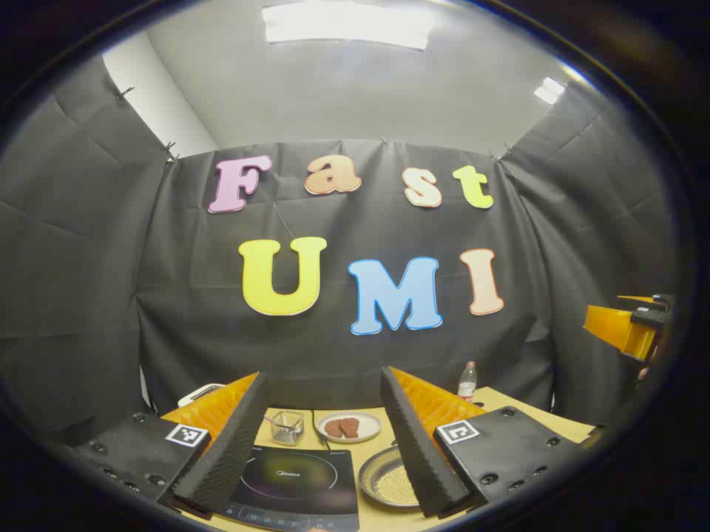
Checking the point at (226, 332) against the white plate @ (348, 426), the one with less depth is the white plate @ (348, 426).
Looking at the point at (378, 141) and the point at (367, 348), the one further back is the point at (378, 141).
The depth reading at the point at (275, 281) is 0.859 m.
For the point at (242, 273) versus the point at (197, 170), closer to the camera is the point at (242, 273).
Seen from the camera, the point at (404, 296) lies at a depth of 0.896 m.
